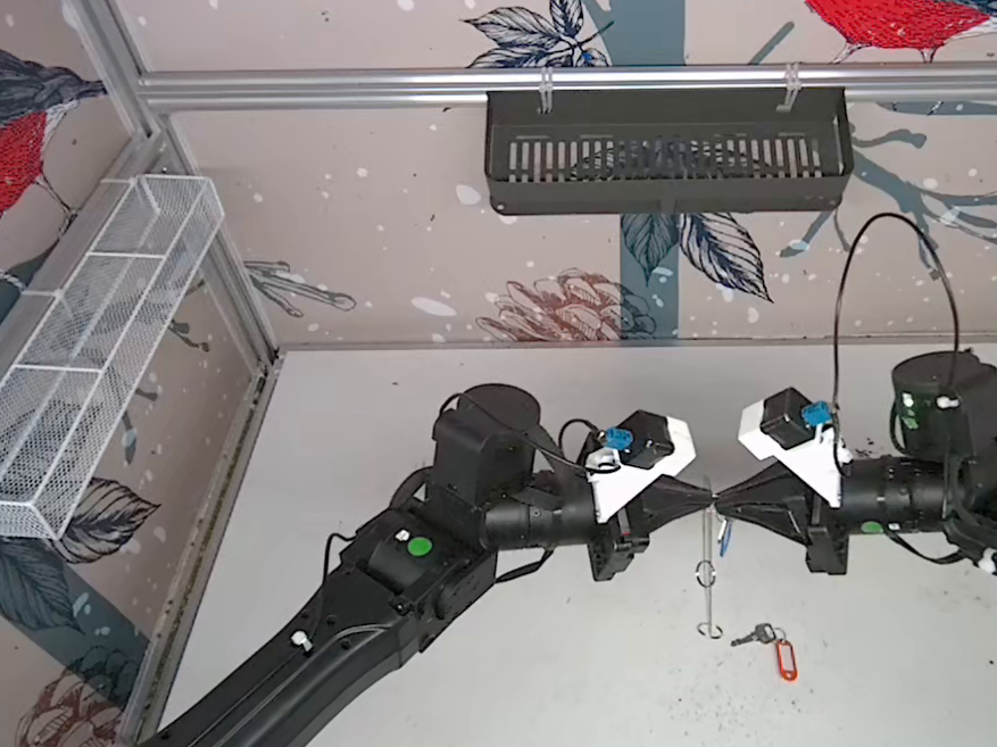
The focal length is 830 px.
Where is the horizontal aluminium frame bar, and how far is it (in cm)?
(953, 84), 97.2 cm
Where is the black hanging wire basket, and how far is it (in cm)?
(595, 157), 109.9 cm
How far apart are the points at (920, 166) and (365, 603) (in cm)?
90.0
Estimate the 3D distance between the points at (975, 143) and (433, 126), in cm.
68.7
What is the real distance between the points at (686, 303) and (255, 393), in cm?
67.6
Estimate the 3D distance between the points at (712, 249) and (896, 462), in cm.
64.6
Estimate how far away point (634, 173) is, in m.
1.093
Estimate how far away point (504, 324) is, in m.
1.276
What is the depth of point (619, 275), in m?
1.223
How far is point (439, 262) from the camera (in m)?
1.192
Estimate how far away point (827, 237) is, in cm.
116.3
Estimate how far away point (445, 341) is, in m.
1.299
